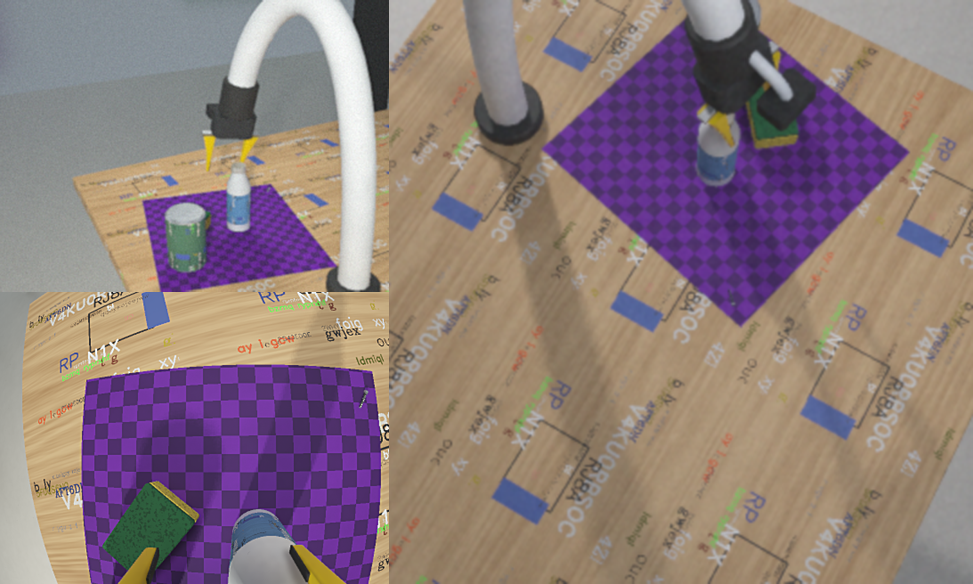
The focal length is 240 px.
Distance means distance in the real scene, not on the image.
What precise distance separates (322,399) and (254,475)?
104mm

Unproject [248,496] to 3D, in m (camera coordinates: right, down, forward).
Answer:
(0.052, 0.055, 0.216)

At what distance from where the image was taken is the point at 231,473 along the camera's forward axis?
0.727 feet

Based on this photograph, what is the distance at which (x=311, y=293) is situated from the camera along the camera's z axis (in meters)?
0.226

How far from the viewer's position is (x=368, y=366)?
0.677 feet

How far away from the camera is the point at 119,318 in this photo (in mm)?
265

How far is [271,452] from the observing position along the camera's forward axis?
0.217 meters

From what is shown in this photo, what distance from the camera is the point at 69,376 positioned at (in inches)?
10.61

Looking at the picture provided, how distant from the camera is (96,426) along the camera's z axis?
253mm

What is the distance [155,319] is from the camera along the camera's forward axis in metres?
0.255

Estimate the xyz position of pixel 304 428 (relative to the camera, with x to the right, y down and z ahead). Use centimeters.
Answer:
(10.6, -1.0, 21.4)

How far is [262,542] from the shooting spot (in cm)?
12.0

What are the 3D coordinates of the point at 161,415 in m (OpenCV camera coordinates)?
(-0.034, -0.023, 0.240)
